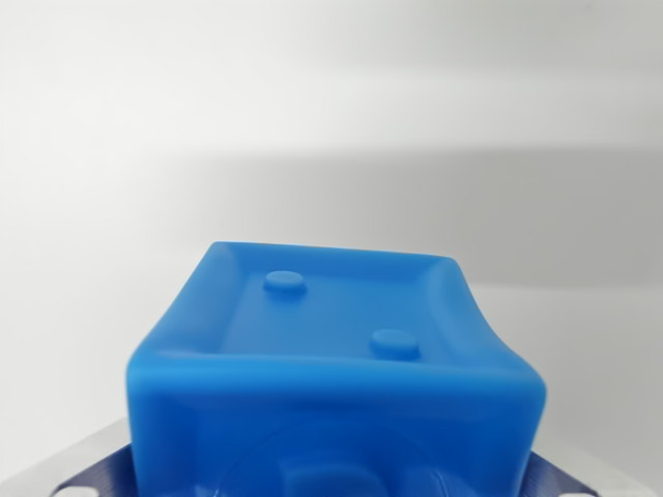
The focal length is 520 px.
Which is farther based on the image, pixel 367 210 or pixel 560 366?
pixel 560 366

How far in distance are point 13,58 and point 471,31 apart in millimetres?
176

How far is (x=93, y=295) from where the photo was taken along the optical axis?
0.232m

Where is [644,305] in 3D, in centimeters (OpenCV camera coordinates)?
(13.4, 2.4, 23.1)

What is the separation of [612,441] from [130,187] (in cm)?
24.9

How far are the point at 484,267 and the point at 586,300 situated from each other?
4.8 centimetres

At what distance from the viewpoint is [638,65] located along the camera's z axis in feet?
0.666

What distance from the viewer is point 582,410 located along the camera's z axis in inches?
9.72

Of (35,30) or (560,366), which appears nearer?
(35,30)

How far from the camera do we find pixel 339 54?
7.98 inches

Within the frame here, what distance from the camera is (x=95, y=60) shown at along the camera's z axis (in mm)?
204

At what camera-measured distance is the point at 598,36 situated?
0.200 m

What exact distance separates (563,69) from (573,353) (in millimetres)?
123

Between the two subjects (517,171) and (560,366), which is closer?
(517,171)

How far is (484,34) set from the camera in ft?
0.657

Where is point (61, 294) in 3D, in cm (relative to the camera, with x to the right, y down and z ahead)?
(-12.2, 1.9, 23.2)

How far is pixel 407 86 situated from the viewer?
20.6cm

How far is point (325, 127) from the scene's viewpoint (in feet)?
0.690

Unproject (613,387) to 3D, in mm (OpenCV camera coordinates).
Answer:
(126, 63, 243)

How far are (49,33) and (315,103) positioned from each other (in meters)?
0.104

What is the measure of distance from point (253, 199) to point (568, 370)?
6.34 inches
